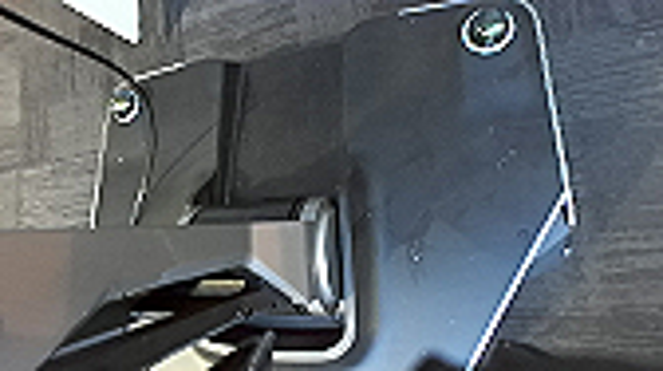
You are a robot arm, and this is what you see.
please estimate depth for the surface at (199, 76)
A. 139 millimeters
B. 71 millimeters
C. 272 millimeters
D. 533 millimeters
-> D
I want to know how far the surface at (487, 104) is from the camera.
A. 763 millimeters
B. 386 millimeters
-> B
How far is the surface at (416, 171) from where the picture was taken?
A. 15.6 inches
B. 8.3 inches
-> A
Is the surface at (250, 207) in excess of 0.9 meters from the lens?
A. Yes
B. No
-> B
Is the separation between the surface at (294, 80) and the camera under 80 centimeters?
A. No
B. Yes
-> B
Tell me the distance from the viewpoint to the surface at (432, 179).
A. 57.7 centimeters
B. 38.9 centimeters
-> B
